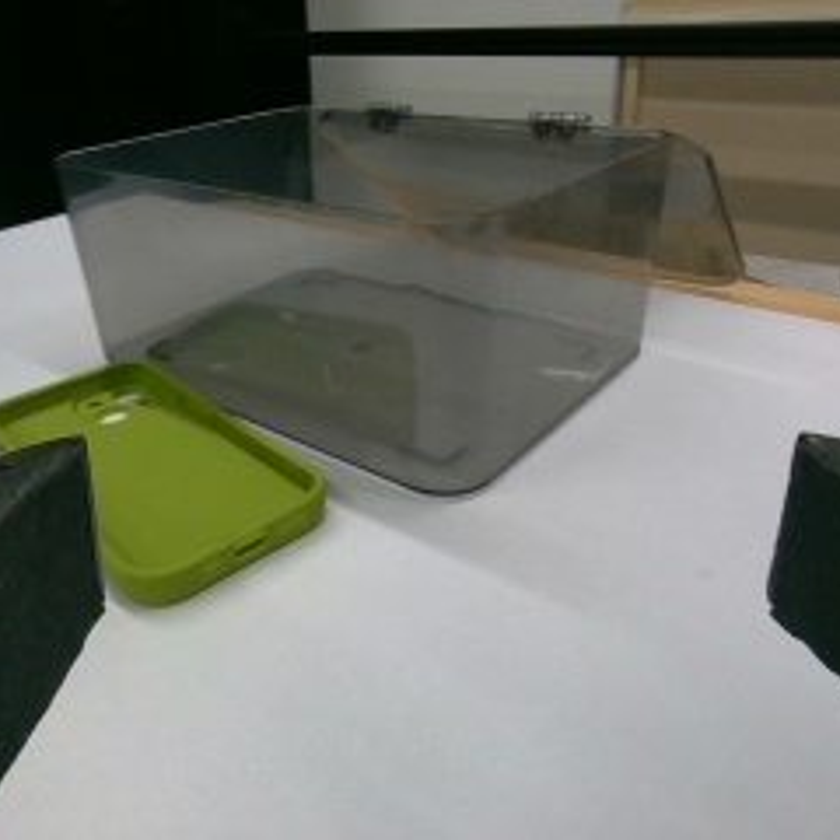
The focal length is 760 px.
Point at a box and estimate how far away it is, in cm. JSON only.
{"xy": [383, 285], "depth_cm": 23.7}
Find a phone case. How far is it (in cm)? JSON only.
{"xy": [162, 474], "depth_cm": 28.7}
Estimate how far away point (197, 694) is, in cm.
19.9
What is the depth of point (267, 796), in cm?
17.3
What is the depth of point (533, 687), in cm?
19.5
